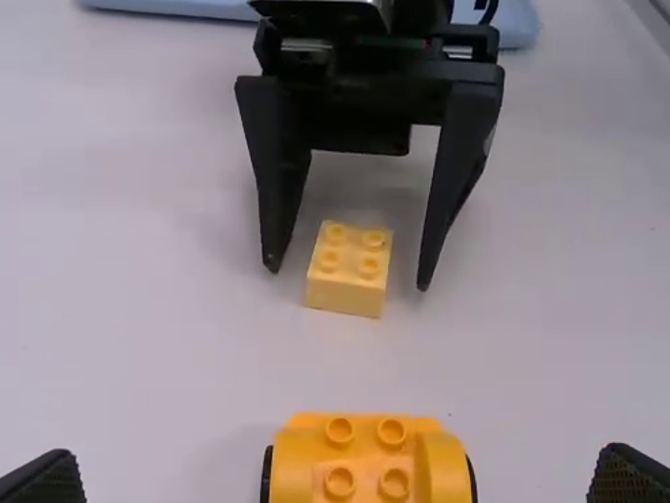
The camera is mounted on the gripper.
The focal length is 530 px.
Which is nearer to the camera, would you say: the spot at 655,435 or the spot at 71,123? Answer in a sentence. The spot at 655,435 is closer.
How far is the spot at 451,132 to the spot at 655,435 (mm)? Tell me briefly. ~137mm
From the camera, how far is the spot at 51,375 (mm)? Answer in a sentence. That's 195mm.
please estimate depth for the spot at 371,109
Measure in mm. Tell me briefly. 232mm or so.
please estimate depth for the spot at 332,108
Measure in mm. Answer in a sentence. The depth is 234mm.
Between the spot at 387,53 and the spot at 332,108, how far is it (mm)? Tell me briefly. About 33mm.
